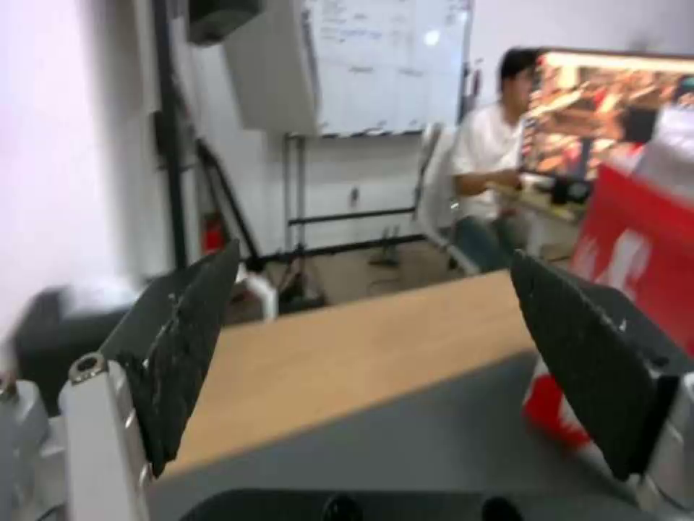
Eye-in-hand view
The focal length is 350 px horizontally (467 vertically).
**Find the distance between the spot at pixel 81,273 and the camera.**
Around 1.8ft

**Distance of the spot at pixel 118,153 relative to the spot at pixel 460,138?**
Around 6.2ft

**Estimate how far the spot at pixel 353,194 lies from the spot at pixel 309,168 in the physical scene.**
Around 1.5ft

